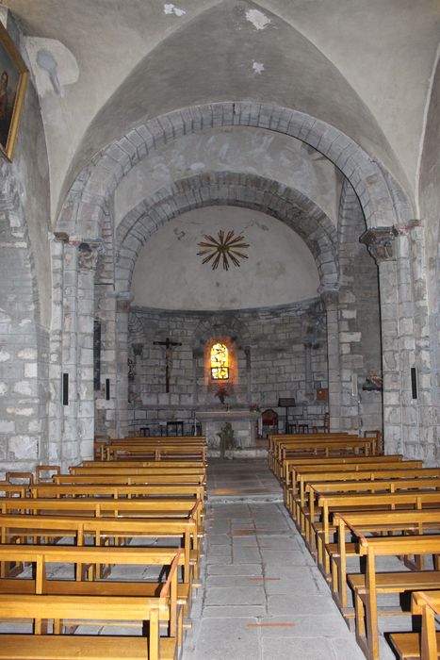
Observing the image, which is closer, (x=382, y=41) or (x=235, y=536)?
(x=235, y=536)

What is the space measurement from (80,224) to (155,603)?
30.8 feet

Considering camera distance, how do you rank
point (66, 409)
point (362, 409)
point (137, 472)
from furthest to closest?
point (362, 409) → point (66, 409) → point (137, 472)

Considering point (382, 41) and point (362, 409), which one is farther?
point (362, 409)

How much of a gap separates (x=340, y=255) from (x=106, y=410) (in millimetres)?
7834

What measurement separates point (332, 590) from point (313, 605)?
0.91ft

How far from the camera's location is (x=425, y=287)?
33.6 feet

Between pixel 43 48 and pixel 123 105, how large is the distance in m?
1.85

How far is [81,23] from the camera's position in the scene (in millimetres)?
9094

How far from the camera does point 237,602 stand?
199 inches

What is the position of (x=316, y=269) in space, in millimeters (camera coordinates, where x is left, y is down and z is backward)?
(-3366, -2129, -20094)

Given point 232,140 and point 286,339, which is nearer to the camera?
point 232,140

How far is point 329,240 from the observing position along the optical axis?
16.5 metres

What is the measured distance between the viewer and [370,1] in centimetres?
876

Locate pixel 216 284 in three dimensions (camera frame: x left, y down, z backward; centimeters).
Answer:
(15, -178, -2231)

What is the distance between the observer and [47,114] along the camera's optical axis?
33.5 feet

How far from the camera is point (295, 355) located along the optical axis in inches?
834

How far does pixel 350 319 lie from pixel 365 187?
5144 mm

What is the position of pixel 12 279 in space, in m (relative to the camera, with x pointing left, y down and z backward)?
(3.48, -0.85, -9.62)

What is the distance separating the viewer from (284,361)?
21.4m

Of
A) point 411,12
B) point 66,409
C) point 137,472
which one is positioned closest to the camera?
point 137,472

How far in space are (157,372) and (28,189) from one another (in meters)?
12.7

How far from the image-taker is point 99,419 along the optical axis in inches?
633
